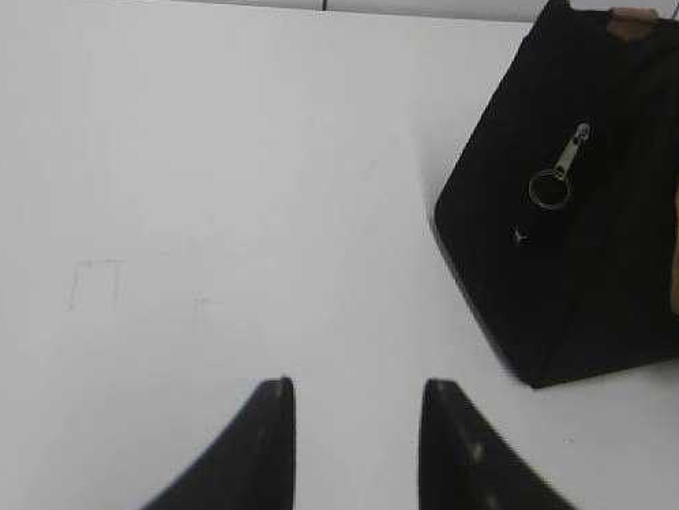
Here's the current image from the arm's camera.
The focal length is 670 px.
Operator: From the fingertips, how far forward (along the gripper axis) is the zipper seen at (562, 171) in cm? Format: JSON
Robot: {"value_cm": 22.7}
